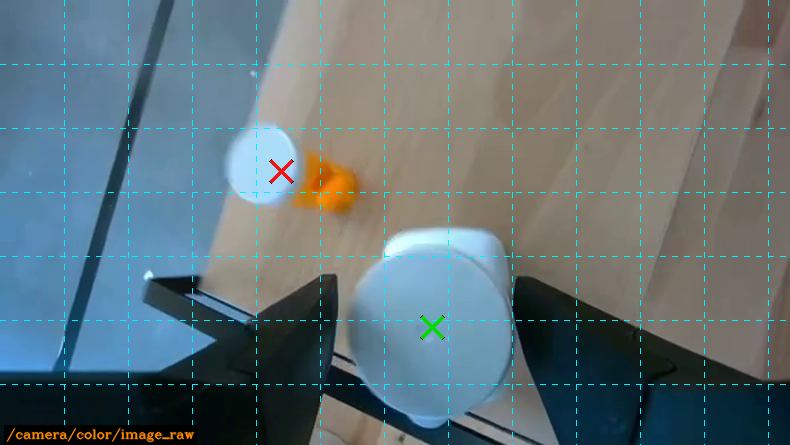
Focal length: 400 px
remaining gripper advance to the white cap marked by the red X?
3.3 cm

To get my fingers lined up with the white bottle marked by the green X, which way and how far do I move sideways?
0.2 cm left

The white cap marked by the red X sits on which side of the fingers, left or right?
left

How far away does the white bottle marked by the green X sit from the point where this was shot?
8.9 cm

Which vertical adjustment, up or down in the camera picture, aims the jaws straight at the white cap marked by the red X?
up

